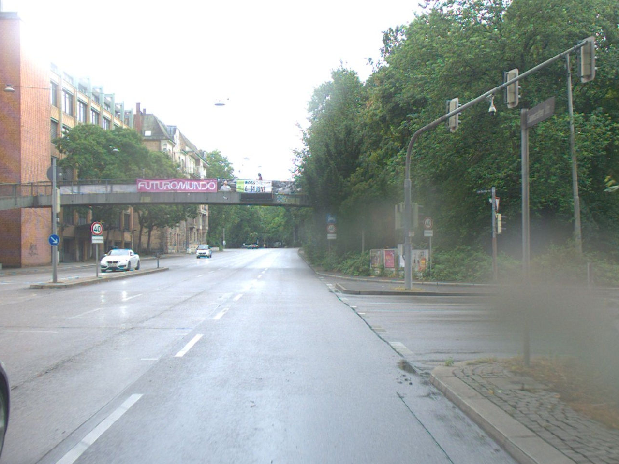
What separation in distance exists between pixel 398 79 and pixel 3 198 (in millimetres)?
27978

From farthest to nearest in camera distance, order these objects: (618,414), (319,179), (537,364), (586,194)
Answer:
(319,179), (586,194), (537,364), (618,414)

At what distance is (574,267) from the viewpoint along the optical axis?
36.6m

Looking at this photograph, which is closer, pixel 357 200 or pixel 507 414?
pixel 507 414

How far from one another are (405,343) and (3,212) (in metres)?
56.1

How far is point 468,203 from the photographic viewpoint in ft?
141

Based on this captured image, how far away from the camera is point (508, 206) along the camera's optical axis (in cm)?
4158

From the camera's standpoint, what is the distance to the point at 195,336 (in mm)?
13718

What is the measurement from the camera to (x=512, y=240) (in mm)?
42208

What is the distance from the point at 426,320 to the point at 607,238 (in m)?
31.3

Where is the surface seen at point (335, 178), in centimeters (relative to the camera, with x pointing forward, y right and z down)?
(4805, 158, -313)

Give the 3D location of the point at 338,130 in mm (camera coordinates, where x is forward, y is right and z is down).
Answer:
(55458, 2033, -6856)

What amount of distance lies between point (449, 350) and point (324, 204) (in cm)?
3725

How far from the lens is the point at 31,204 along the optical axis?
57587mm

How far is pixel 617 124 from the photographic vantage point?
3839 cm

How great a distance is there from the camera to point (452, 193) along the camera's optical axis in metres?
46.8

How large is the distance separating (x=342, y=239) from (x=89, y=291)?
23390mm

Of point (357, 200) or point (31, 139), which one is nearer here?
point (357, 200)

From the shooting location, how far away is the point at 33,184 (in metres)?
57.7

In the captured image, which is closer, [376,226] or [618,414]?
[618,414]

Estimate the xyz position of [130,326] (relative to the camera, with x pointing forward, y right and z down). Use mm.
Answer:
(15669, -3596, 1797)

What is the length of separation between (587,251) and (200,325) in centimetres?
2689

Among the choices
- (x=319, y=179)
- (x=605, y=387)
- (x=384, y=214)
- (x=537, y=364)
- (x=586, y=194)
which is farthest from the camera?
(x=319, y=179)
